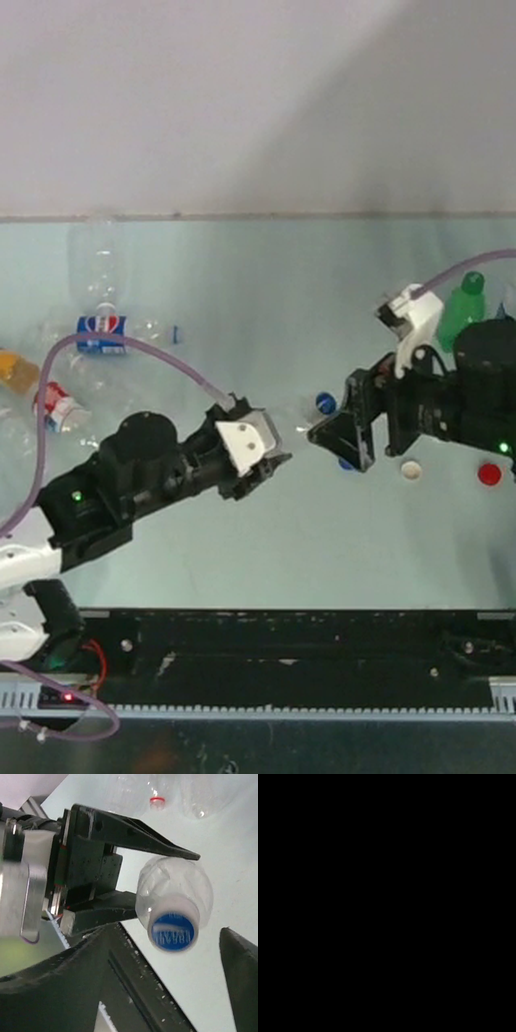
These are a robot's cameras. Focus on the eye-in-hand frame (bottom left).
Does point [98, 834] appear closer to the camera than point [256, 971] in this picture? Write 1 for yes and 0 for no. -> 0
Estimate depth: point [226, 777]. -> About 0.453 m.
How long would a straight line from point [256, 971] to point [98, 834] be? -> About 0.140 m.
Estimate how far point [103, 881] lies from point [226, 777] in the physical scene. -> About 0.374 m.
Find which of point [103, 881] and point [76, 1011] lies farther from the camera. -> Point [103, 881].
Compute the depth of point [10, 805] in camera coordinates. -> About 0.719 m.
